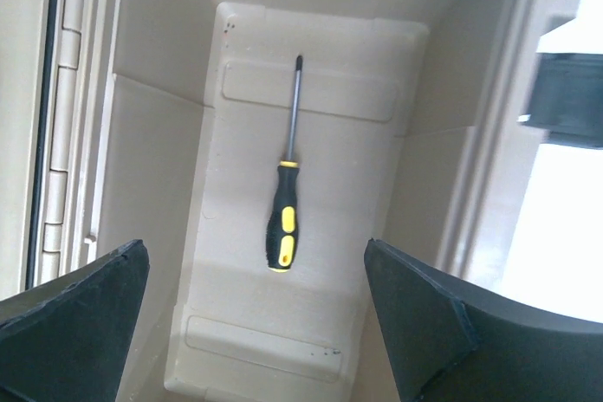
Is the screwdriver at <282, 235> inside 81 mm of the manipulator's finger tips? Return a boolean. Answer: False
